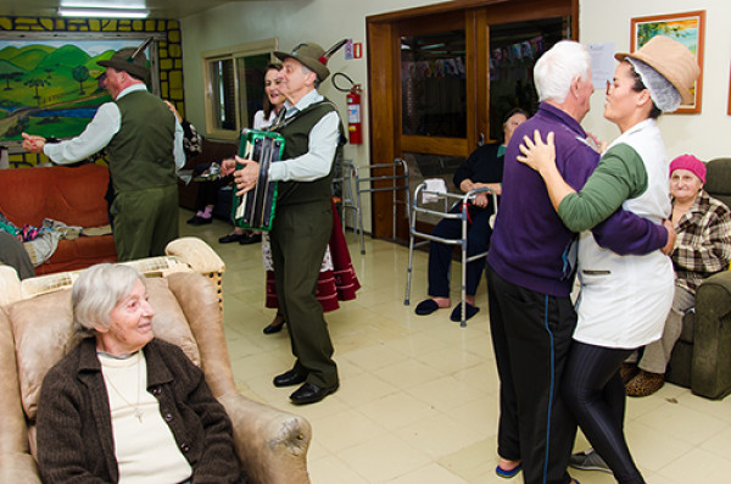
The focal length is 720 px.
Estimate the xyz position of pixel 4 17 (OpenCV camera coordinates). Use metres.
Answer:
(-4.46, -2.77, 8.87)

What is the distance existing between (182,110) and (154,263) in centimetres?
830

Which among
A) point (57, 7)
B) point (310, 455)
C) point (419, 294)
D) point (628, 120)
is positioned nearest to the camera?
point (628, 120)

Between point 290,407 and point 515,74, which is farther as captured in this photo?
point 515,74

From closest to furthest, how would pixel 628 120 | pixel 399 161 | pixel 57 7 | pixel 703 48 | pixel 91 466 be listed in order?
1. pixel 91 466
2. pixel 628 120
3. pixel 703 48
4. pixel 399 161
5. pixel 57 7

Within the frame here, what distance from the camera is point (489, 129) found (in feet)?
18.6

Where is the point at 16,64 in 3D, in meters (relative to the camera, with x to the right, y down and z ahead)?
(-4.37, -2.23, 8.98)

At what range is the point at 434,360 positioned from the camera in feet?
12.6

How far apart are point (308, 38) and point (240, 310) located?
3630mm

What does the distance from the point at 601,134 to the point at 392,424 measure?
8.17ft

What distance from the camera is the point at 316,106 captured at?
326 cm

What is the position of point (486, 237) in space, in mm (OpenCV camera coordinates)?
(771, -31, 4566)

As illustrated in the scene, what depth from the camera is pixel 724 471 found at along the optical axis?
267cm

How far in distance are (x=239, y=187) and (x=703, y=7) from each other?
276 centimetres

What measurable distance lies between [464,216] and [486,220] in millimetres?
430

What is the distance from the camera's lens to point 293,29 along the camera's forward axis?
25.0ft

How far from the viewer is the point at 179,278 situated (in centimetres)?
233

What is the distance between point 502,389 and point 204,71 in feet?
26.2

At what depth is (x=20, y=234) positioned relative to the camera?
5254 mm

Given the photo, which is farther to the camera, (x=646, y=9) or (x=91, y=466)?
(x=646, y=9)

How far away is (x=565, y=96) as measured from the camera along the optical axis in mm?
2191

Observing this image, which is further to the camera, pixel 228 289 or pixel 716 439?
pixel 228 289

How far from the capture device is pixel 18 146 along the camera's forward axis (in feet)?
29.6
